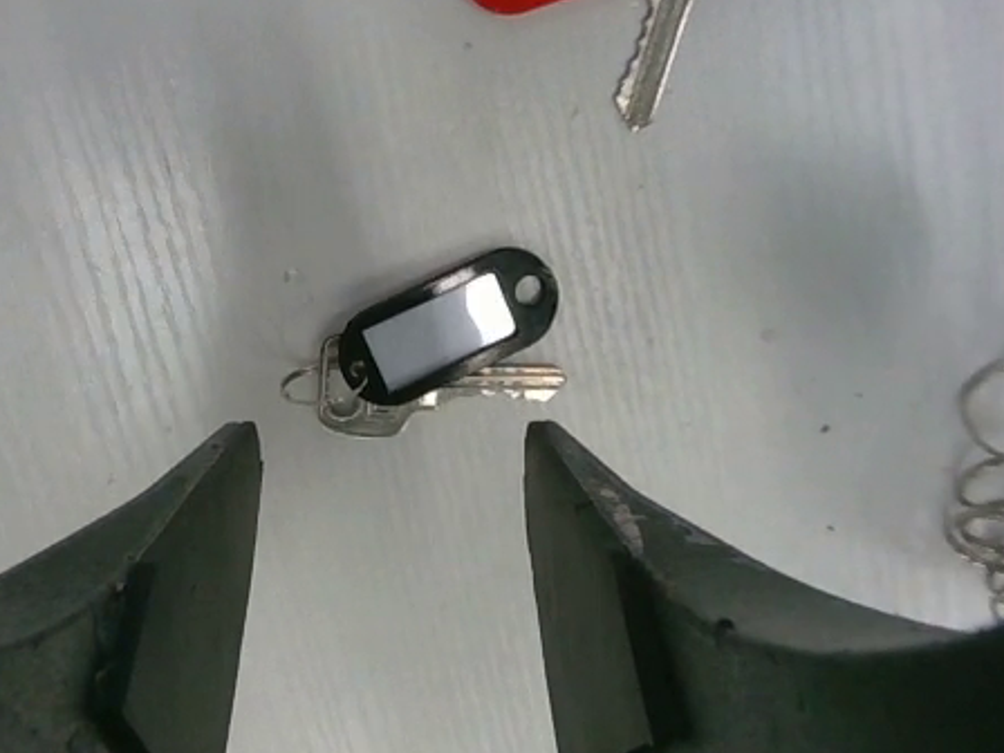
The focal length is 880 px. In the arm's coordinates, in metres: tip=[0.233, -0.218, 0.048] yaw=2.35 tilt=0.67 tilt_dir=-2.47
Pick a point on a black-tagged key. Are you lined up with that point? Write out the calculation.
Black-tagged key: at (480, 312)
Spot straight below the gripper: (375, 384)
Offset right in the image ~ 0.022 m
Offset up in the image ~ 0.015 m
Image right, in the arm's axes = (cos(yaw), sin(yaw)) = (cos(2.35), sin(2.35)) = (-0.703, 0.711)
Image up, in the arm's axes = (-sin(yaw), cos(yaw)) = (-0.711, -0.703)
Move = offset right * image right + offset up * image up = 0.022 * (-0.703, 0.711) + 0.015 * (-0.711, -0.703) = (-0.026, 0.005) m
Goal = tip + move = (0.233, -0.218) + (-0.026, 0.005) = (0.207, -0.213) m
Distance to move = sqrt((-0.026)**2 + 0.005**2) = 0.026 m
Lined up (within 0.02 m)? 0.026 >= 0.02, so no
